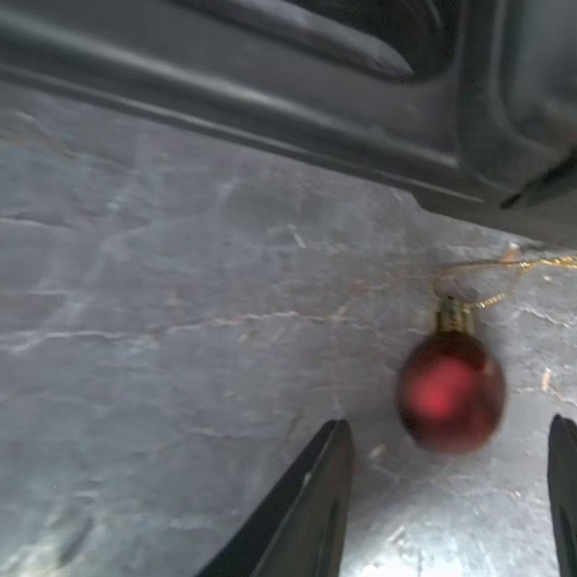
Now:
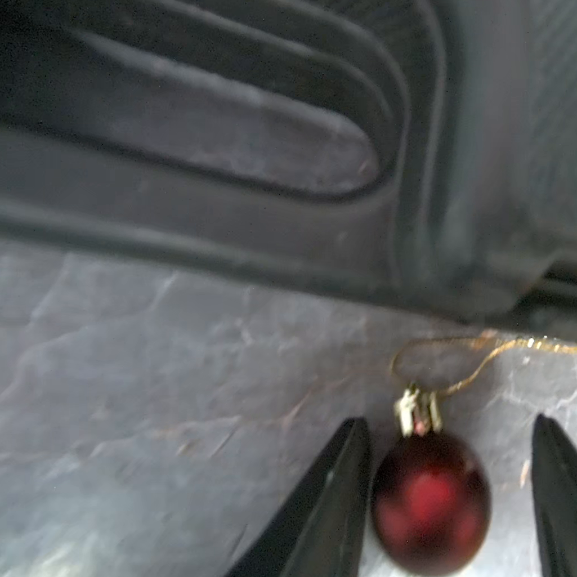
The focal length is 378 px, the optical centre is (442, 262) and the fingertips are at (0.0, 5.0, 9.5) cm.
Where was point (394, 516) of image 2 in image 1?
[419, 394]
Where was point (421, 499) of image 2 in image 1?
[444, 382]
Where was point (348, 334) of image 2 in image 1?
[389, 244]
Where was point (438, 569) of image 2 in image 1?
[457, 447]
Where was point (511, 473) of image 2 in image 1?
[534, 378]
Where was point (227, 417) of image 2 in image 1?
[283, 311]
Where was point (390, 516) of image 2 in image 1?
[417, 394]
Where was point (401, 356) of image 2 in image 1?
[436, 270]
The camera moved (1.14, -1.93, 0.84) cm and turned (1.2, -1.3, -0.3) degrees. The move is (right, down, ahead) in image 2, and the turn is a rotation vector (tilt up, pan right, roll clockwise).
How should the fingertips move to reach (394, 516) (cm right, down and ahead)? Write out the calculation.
In image 1: (419, 394)
Lens distortion: small
Without the rotation = (419, 394) rotated by (-1.2, 1.3, 0.3) degrees = (427, 403)
Shift in y = 403 - 516 = -113 px
Pixels from centre = 403 - 262 = 141 px
Depth = (focal length · move down - pixels from centre · move ahead) / shift = (378 · (-1.93) - 141 · 0.84) / (-113) = (-729.54 - 118.44) / (-113) = -847.98 / (-113) = 7.5 cm
Right of the camera ≈ -1.0 cm
Down from the camera ≈ 4.7 cm
From the fingertips = (right, down, depth) - fingertips = (-1.0, 4.7, 7.5) - (0.0, 5.0, 9.5) = (-1.0, -0.3, -2.0) cm
Between the fingers? maybe
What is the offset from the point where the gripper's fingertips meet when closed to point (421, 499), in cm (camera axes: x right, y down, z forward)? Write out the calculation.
In image 1: (444, 382)
Lens distortion: small
Without the rotation = (444, 382) rotated by (-1.2, 1.3, 0.3) degrees = (452, 391)
Shift in y = 391 - 499 = -108 px
Pixels from centre = 391 - 262 = 129 px
Depth = (focal length · move down - pixels from centre · move ahead) / shift = (378 · (-1.93) - 129 · 0.84) / (-108) = (-729.54 - 108.36) / (-108) = -837.9 / (-108) = 7.8 cm
Right of the camera ≈ -0.4 cm
Down from the camera ≈ 4.6 cm
From the fingertips = (right, down, depth) - fingertips = (-0.4, 4.6, 7.8) - (0.0, 5.0, 9.5) = (-0.4, -0.4, -1.7) cm
Between the fingers? maybe
